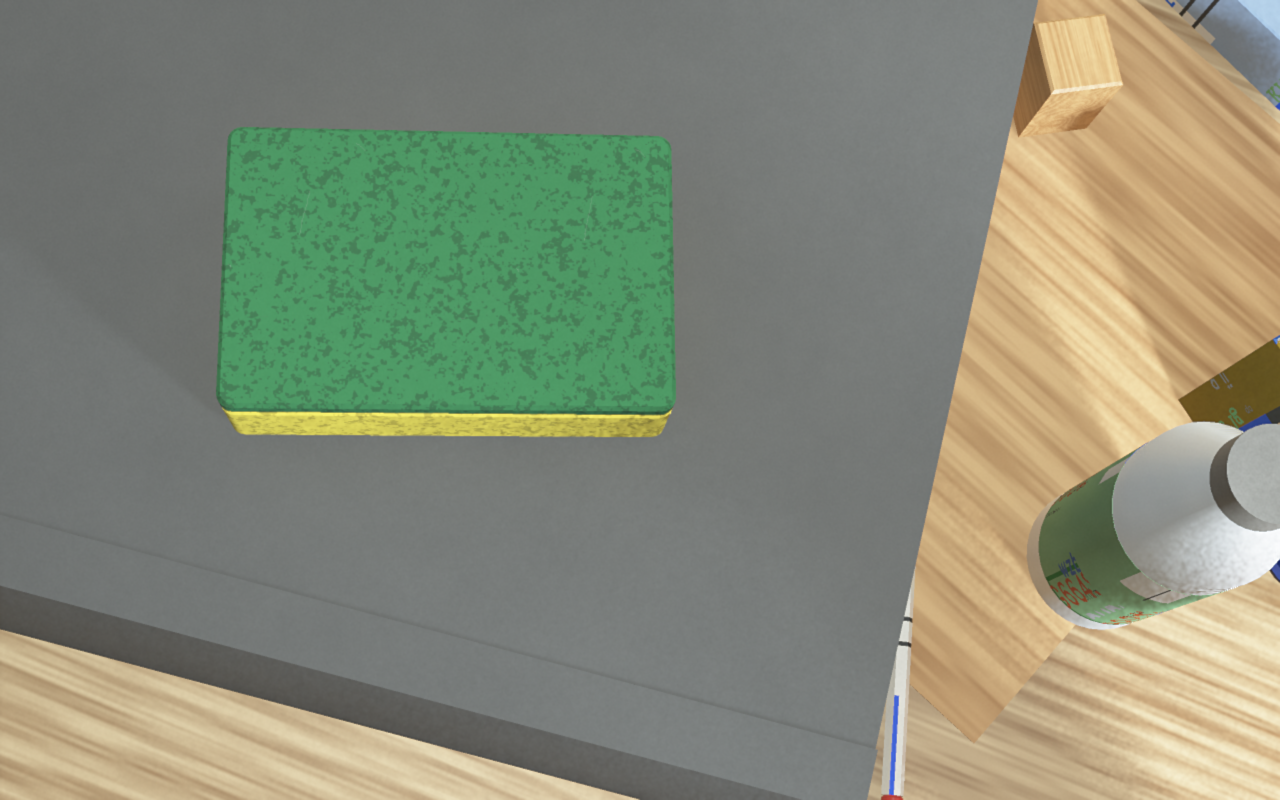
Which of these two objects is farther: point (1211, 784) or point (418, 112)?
point (1211, 784)

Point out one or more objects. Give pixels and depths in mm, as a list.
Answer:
- bottle [1161,526]: 554 mm
- block [1066,76]: 671 mm

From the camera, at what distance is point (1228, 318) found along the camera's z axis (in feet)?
2.301

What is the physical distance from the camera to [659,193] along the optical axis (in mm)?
434

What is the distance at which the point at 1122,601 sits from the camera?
0.611 meters

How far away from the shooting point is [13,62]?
18.09 inches

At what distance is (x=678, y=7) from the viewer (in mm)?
480

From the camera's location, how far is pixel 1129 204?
0.710 meters

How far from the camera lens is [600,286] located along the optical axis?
42.7cm

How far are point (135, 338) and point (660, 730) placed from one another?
16.2cm

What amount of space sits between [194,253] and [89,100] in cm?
5.0

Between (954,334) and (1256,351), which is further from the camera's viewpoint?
(1256,351)

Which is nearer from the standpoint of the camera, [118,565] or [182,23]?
[118,565]

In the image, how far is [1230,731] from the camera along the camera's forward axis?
2.172 feet

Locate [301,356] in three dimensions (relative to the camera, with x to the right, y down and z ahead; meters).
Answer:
(-0.079, -0.010, 0.416)

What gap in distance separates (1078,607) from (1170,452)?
0.342 ft

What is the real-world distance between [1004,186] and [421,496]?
348 millimetres

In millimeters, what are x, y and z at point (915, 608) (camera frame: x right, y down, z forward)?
(102, 77, 662)
